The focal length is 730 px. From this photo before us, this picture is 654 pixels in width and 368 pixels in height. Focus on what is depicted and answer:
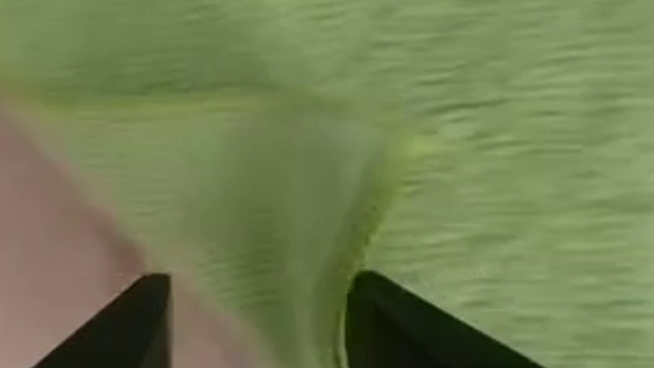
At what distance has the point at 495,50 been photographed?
0.369 feet

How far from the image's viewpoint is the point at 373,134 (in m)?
0.116

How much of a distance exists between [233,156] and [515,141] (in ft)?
0.140

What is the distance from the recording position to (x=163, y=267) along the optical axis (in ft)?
0.400

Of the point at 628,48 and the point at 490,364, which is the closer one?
the point at 490,364

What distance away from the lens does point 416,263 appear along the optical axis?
120 millimetres

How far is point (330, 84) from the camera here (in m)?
0.114

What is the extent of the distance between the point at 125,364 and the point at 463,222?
63mm

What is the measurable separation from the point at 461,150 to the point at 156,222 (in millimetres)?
50

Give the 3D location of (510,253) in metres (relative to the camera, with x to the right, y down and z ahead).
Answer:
(0.027, 0.011, 0.119)

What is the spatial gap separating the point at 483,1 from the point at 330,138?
0.097 feet

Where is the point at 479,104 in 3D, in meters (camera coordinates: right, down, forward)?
(0.022, -0.012, 0.114)

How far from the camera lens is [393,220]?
11.8cm

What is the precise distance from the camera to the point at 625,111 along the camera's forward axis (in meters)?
0.114

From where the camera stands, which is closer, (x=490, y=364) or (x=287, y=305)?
(x=490, y=364)

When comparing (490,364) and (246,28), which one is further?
(246,28)

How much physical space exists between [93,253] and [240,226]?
0.026 meters

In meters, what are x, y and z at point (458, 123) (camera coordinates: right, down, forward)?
(0.019, -0.009, 0.115)

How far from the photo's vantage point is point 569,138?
115mm

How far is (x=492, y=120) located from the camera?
4.51 inches
